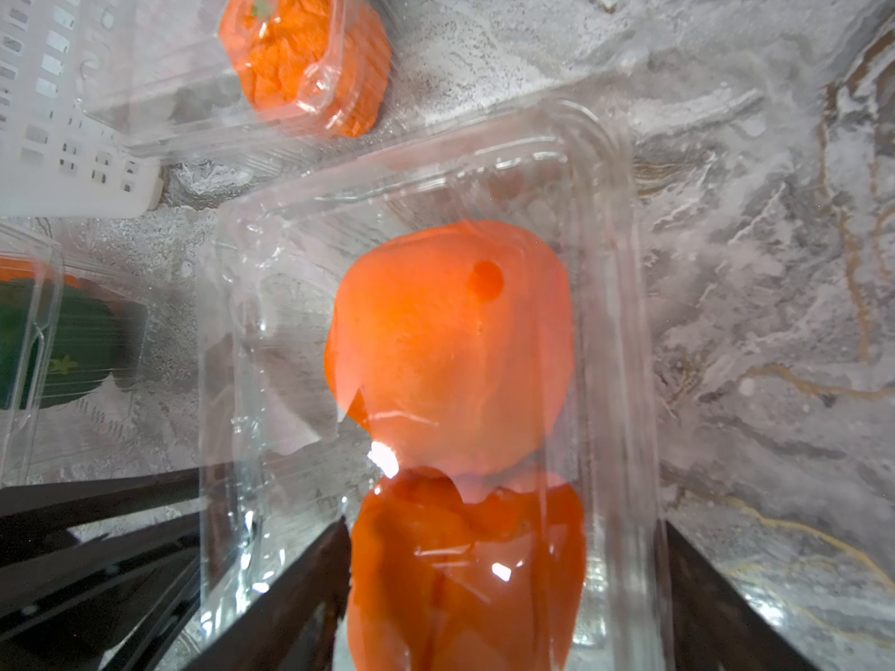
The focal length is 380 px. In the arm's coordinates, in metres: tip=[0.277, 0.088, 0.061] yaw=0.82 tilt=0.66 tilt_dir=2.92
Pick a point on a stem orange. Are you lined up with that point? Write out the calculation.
Stem orange: pixel (450, 348)
Going straight down, the gripper lands at: (495, 544)
Offset right in the picture ≈ -0.010 m
Offset up in the picture ≈ 0.046 m
Picture right, in the arm's axes = (cos(yaw), sin(yaw)) = (cos(0.82), sin(0.82)) = (0.682, 0.731)
Picture up, in the arm's axes = (-sin(yaw), cos(yaw)) = (-0.731, 0.682)
Move = offset right × picture right + offset up × picture up = -0.010 × (0.682, 0.731) + 0.046 × (-0.731, 0.682) = (-0.040, 0.024) m
New position = tip + move = (0.277, 0.088) + (-0.040, 0.024) = (0.237, 0.112) m
Length of the move = √((-0.040)² + 0.024²) = 0.047 m
Lined up (within 0.02 m)? 0.047 ≥ 0.02, so no
